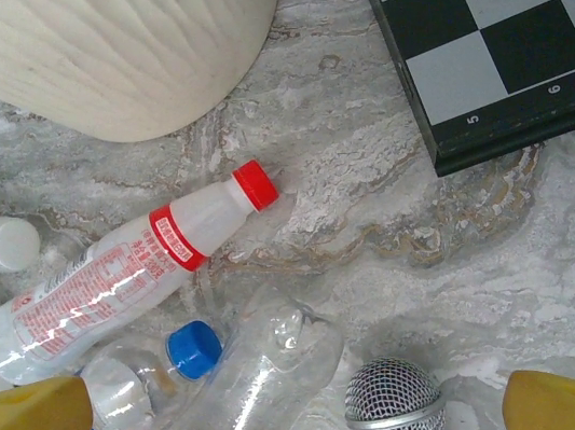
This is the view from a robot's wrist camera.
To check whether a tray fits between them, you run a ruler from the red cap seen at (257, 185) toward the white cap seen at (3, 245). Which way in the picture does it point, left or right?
left

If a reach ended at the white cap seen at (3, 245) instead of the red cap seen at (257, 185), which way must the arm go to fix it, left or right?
right

